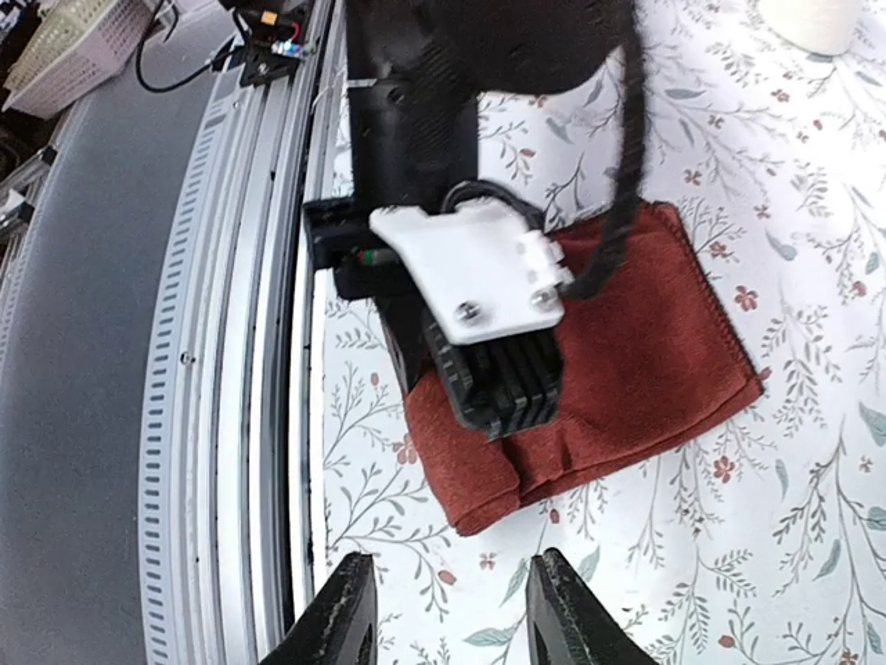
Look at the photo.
Query: How far away is the dark rust-brown terry towel at pixel (659, 370) from the hand's fingertips? Round it. Answer in a sentence.
Result: From the fingertips, the distance to the dark rust-brown terry towel at pixel (659, 370) comes to 19 cm.
